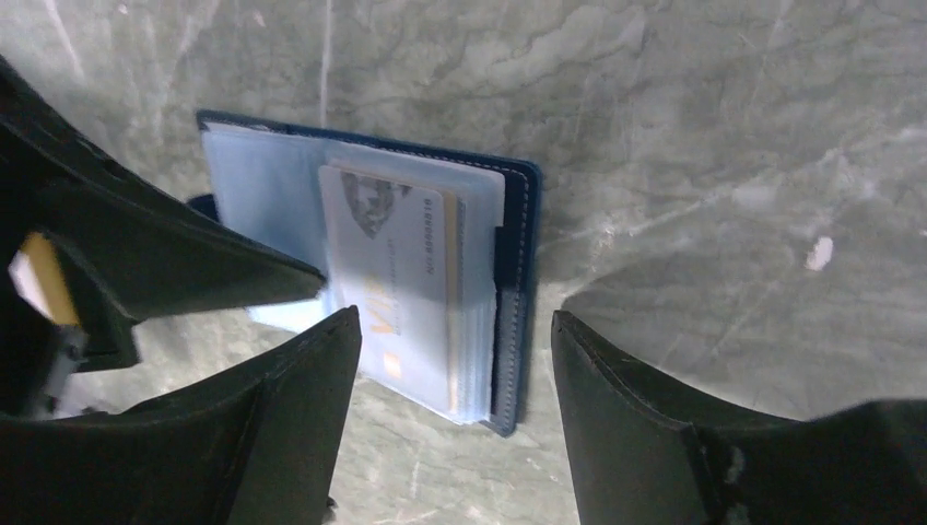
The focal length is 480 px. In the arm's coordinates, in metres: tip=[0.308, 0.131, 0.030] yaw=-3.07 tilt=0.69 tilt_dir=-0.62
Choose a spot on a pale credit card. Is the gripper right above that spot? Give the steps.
Pale credit card: at (384, 213)
Where the gripper would land: (463, 312)
Error right in the image ≈ -0.030 m
Error up in the image ≈ 0.029 m
Image right, in the arm's axes = (cos(yaw), sin(yaw)) = (cos(-3.07), sin(-3.07)) = (-0.997, -0.072)
Image up, in the arm's axes = (-sin(yaw), cos(yaw)) = (0.072, -0.997)
Move = error right · image right + error up · image up = -0.030 · (-0.997, -0.072) + 0.029 · (0.072, -0.997) = (0.032, -0.027) m
Target = tip + move = (0.308, 0.131) + (0.032, -0.027) = (0.340, 0.104) m
Distance to move = √(0.032² + (-0.027)²) = 0.042 m
Lined up (within 0.02 m)? 0.042 ≥ 0.02, so no
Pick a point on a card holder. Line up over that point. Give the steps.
Card holder: at (516, 234)
Where the gripper would land: (463, 312)
Error right in the image ≈ 0.011 m
Error up in the image ≈ 0.026 m
Image right, in the arm's axes = (cos(yaw), sin(yaw)) = (cos(-3.07), sin(-3.07)) = (-0.997, -0.072)
Image up, in the arm's axes = (-sin(yaw), cos(yaw)) = (0.072, -0.997)
Move = error right · image right + error up · image up = 0.011 · (-0.997, -0.072) + 0.026 · (0.072, -0.997) = (-0.009, -0.027) m
Target = tip + move = (0.308, 0.131) + (-0.009, -0.027) = (0.299, 0.104) m
Distance to move = √((-0.009)² + (-0.027)²) = 0.028 m
Lined up to begin with (within 0.02 m)? 0.028 ≥ 0.02, so no
